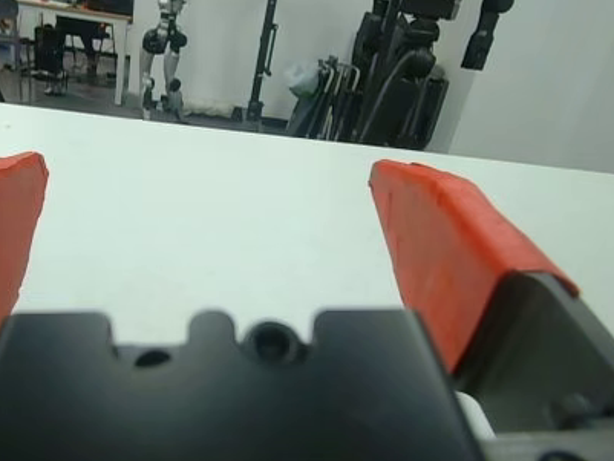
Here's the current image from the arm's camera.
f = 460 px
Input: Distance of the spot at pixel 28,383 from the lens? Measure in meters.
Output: 0.049 m
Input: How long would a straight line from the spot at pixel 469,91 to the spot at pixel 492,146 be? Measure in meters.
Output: 0.281 m
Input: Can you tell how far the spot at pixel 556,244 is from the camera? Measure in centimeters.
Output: 48.8 cm
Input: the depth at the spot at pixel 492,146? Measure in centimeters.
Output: 231.7 cm
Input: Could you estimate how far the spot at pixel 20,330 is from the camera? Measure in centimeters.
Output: 5.3 cm
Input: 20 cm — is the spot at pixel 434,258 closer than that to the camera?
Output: yes
